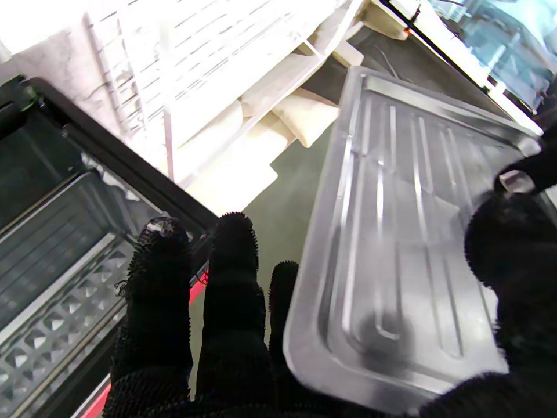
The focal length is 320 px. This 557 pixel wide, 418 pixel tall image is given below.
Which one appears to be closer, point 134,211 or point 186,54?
point 134,211

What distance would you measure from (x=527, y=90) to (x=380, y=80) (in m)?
2.357

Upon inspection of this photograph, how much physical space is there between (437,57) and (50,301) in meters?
1.499

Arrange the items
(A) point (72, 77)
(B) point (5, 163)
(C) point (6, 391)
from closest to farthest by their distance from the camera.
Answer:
(B) point (5, 163) → (A) point (72, 77) → (C) point (6, 391)

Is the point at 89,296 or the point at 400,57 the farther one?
the point at 400,57

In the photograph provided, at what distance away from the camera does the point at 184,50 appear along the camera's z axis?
1.267 ft

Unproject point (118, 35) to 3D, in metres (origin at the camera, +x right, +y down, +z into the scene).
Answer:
(-0.140, -0.153, 0.291)

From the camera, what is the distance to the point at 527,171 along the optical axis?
0.162 metres

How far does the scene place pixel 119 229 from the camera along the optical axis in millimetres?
377

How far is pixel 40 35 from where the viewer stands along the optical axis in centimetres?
23.4

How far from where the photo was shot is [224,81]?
537 mm

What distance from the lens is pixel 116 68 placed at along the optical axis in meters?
0.316

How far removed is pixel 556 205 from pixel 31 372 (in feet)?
1.511

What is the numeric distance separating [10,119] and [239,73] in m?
0.406

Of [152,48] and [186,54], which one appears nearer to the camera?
[152,48]

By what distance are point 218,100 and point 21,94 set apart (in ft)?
1.254

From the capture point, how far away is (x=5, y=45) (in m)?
0.220

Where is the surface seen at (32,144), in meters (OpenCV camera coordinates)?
(-0.185, -0.048, 0.252)

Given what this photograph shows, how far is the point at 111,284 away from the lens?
14.20 inches

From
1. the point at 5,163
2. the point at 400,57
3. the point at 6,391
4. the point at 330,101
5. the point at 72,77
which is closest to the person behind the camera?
the point at 5,163

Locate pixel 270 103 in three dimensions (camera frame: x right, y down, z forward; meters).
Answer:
(-0.017, -0.255, 0.776)

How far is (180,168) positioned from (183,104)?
25.2cm

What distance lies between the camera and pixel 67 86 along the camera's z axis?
11.18 inches
